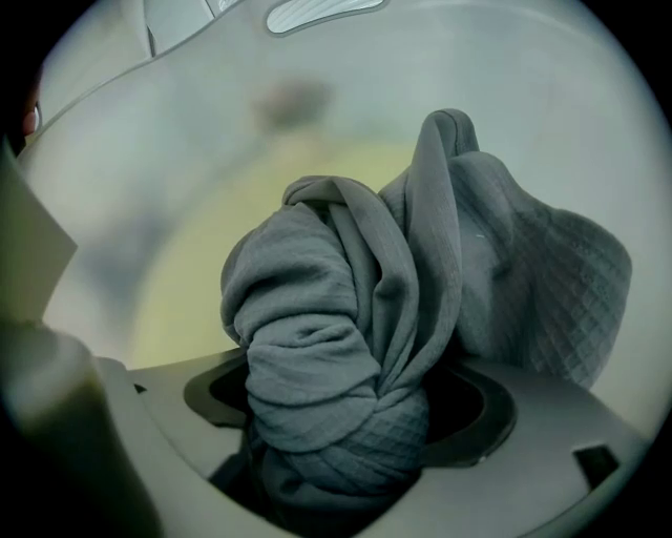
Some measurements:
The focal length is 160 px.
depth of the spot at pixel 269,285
8.4 cm

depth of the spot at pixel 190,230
19.7 cm

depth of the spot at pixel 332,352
6.5 cm

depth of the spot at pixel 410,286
7.7 cm

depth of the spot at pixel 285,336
6.8 cm

